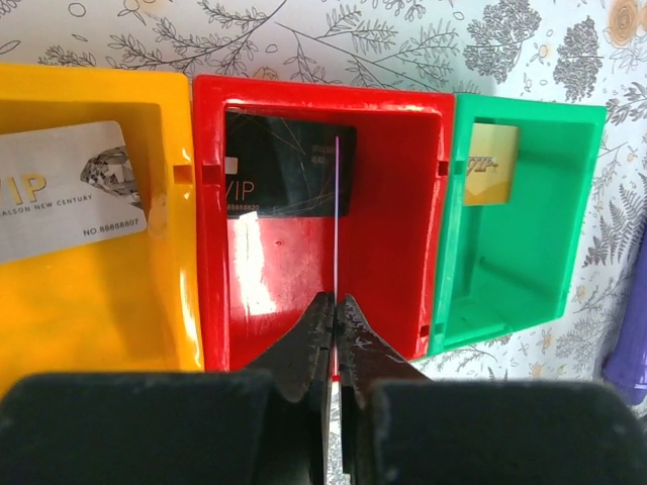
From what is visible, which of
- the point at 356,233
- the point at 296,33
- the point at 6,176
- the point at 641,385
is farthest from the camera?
the point at 641,385

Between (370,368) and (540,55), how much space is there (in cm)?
33.1

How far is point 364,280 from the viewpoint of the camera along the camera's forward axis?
0.878ft

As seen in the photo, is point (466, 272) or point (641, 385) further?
point (641, 385)

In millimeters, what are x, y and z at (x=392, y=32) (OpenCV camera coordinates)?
(43, -128, 264)

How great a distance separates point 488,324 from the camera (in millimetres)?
318

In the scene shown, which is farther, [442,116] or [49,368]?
[49,368]

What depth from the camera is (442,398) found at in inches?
1.27

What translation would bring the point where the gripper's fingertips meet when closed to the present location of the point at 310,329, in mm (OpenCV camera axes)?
(-7, 1, -44)

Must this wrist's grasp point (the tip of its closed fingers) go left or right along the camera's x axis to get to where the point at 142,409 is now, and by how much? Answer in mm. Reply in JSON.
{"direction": "left", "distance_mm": 17}

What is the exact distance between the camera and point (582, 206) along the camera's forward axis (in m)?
0.268

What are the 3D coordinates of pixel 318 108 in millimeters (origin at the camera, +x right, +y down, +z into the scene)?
(-2, -53, 174)

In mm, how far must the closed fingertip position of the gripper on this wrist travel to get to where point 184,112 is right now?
85

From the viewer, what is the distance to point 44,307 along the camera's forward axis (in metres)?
0.221

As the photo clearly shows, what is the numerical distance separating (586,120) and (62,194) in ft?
0.919

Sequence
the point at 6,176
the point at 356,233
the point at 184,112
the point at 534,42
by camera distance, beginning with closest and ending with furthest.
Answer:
the point at 184,112 < the point at 6,176 < the point at 356,233 < the point at 534,42

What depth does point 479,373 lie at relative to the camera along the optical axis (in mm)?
399

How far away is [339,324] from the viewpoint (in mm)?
112

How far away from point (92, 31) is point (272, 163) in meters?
0.100

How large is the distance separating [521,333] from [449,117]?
287mm

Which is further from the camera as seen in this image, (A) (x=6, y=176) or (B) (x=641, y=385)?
(B) (x=641, y=385)

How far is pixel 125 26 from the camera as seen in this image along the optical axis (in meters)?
0.205

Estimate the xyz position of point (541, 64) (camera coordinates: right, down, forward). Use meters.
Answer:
(0.167, -0.137, 0.325)

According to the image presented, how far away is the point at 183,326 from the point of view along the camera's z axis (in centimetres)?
17.7

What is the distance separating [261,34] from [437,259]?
15.1 centimetres

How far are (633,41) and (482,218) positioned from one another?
8.48 inches

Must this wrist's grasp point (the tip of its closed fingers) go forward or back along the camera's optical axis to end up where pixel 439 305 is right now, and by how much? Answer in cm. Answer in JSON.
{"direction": "forward", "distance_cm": 8.5}
